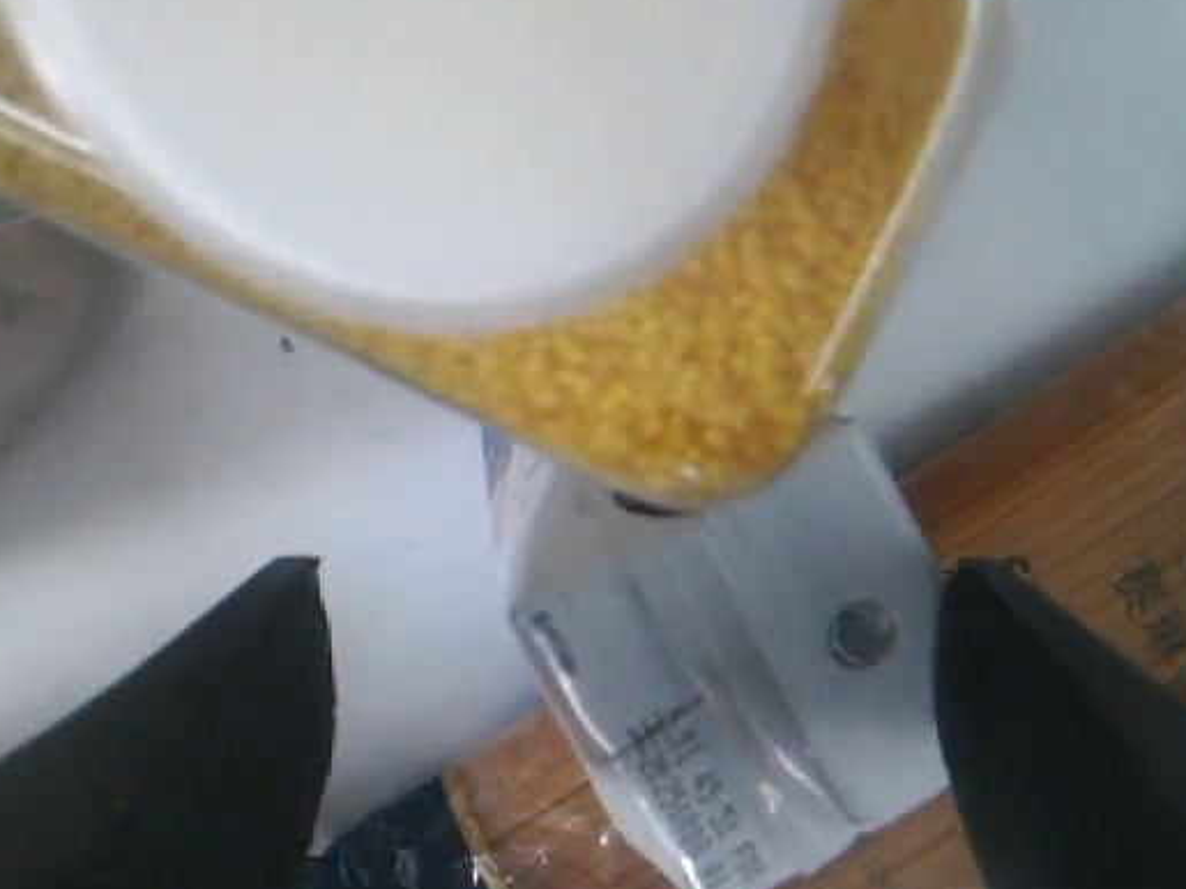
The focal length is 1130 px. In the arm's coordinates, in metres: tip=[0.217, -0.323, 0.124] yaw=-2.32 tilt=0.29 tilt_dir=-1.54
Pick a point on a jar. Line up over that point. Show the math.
Jar: pixel (685, 388)
Spot straight below the gripper: (638, 640)
Offset right in the image ≈ -0.004 m
Offset up in the image ≈ 0.033 m
Image right, in the arm's axes = (cos(yaw), sin(yaw)) = (cos(-2.32), sin(-2.32)) = (-0.681, -0.732)
Image up, in the arm's axes = (-sin(yaw), cos(yaw)) = (0.732, -0.681)
Move = offset right · image right + offset up · image up = -0.004 · (-0.681, -0.732) + 0.033 · (0.732, -0.681) = (0.027, -0.020) m
Goal = tip + move = (0.217, -0.323) + (0.027, -0.020) = (0.244, -0.343) m
Length of the move = √(0.027² + (-0.020)²) = 0.034 m
Lined up before moving (within 0.02 m)? 0.034 ≥ 0.02, so no
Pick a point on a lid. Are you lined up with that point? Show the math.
Lid: pixel (445, 79)
Spot straight below the gripper: (638, 640)
Offset right in the image ≈ -0.022 m
Offset up in the image ≈ 0.053 m
Image right, in the arm's axes = (cos(yaw), sin(yaw)) = (cos(-2.32), sin(-2.32)) = (-0.681, -0.732)
Image up, in the arm's axes = (-sin(yaw), cos(yaw)) = (0.732, -0.681)
Move = offset right · image right + offset up · image up = -0.022 · (-0.681, -0.732) + 0.053 · (0.732, -0.681) = (0.054, -0.020) m
Goal = tip + move = (0.217, -0.323) + (0.054, -0.020) = (0.271, -0.343) m
Length of the move = √(0.054² + (-0.020)²) = 0.058 m
Lined up (within 0.02 m)? 0.058 ≥ 0.02, so no
